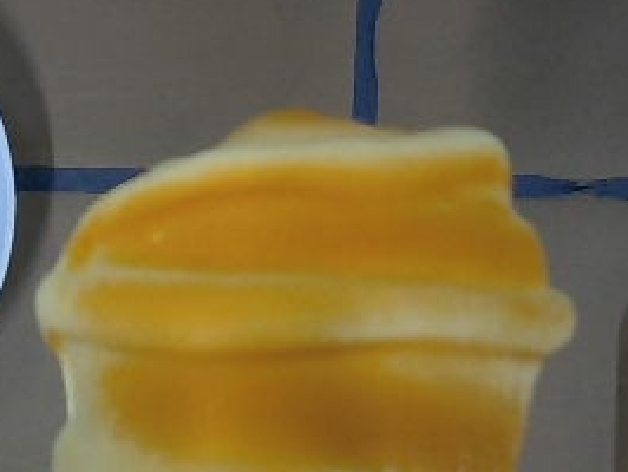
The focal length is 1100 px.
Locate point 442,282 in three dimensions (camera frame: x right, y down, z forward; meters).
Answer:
(0.014, 0.005, 0.124)

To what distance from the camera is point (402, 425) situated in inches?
4.76

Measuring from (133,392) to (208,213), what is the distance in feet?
0.072

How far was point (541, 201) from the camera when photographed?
467mm

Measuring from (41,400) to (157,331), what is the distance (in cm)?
33.7

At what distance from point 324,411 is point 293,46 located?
0.329 meters

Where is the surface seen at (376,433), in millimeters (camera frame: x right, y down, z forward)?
(7, 21, 120)

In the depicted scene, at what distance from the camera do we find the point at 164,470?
11.8 cm

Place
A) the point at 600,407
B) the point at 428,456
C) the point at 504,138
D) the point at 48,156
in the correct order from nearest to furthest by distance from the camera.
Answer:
the point at 428,456, the point at 48,156, the point at 504,138, the point at 600,407

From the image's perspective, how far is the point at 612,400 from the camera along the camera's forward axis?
1.608ft

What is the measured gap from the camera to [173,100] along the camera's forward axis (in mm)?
428

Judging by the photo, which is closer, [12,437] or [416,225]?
[416,225]

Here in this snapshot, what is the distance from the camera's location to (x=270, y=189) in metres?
0.125

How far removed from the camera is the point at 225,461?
0.117 m

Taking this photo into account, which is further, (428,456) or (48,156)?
(48,156)

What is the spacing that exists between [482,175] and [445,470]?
0.034 m

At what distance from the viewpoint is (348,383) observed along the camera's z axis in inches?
4.70

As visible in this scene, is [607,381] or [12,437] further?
[607,381]

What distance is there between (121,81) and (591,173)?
0.647ft

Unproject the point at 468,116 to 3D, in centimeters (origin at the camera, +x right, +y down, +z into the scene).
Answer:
(6.2, -4.8, 45.4)

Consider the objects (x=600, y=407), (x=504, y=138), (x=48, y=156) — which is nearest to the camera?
(x=48, y=156)

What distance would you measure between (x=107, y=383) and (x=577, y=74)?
37.2cm

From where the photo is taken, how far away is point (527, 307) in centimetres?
12.8
